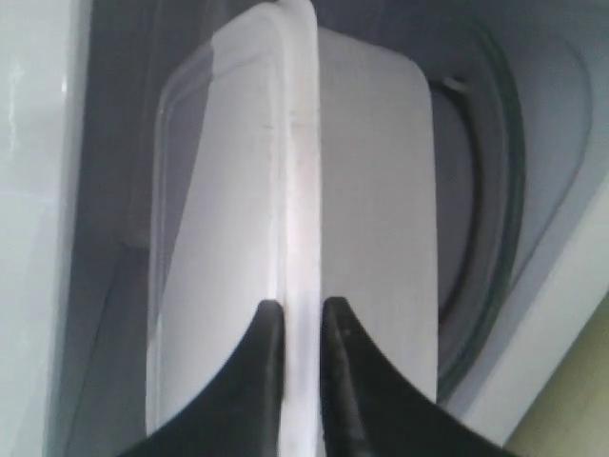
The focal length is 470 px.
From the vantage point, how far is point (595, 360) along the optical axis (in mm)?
220

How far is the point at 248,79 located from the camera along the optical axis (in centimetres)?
15.3

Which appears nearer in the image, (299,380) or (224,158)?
(299,380)

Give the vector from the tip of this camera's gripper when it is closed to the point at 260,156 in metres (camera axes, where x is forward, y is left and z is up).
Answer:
(0.027, 0.013, 0.048)

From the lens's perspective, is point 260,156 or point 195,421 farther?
point 260,156

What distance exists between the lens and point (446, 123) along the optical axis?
0.26 m

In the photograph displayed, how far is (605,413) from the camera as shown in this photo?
0.691 ft

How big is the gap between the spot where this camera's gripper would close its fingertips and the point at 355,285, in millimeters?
43

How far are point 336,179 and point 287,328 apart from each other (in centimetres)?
6.7

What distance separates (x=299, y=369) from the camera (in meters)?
0.10

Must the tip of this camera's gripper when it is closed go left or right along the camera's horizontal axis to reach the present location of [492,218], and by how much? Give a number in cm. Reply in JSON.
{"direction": "right", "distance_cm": 8.9}

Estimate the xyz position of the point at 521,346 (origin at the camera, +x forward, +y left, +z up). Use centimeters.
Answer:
(20.7, -9.6, -6.0)

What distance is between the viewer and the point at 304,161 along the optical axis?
119 millimetres

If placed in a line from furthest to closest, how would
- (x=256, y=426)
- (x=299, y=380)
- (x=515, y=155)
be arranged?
(x=515, y=155), (x=299, y=380), (x=256, y=426)

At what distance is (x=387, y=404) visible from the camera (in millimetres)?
71

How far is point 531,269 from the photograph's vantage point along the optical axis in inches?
7.78

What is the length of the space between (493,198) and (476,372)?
0.265ft

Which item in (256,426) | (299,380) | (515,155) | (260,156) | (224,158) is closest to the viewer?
(256,426)

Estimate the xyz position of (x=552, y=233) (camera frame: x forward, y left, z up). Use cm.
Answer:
(19.0, -10.0, -1.0)

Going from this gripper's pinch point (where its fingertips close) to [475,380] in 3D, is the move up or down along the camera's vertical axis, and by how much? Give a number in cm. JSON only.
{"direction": "down", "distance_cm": 4.7}

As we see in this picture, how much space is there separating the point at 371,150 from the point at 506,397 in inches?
5.55

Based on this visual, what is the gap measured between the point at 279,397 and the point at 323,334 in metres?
0.03

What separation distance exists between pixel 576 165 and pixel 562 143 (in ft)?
0.04

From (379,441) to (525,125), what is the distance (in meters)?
0.19

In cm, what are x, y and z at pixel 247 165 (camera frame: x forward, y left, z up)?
(15.4, 1.8, 1.4)

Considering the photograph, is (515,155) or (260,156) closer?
(260,156)

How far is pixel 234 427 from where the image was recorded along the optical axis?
0.07 meters
